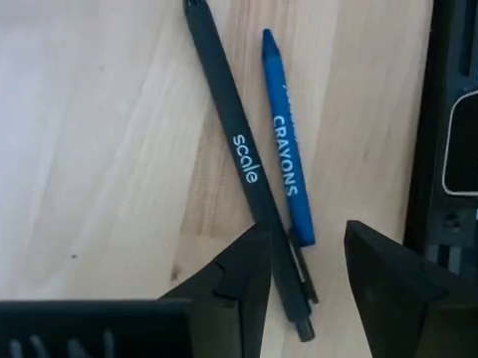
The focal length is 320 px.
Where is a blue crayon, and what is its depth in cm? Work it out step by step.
Pixel: (289, 163)
Opposite edges: (266, 29), (306, 246)
Span in pixels = √((306 - 266)² + (246 - 29)²) = 221 px
True span ≈ 8.9 cm
Distance from the camera = focal length · true span / span in pixels = 320 · 8.9 / 221 = 12.9 cm
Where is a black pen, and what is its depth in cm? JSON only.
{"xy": [244, 170], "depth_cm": 12.0}
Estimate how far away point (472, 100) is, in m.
0.127
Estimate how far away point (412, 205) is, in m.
0.145
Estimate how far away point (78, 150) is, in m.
0.113
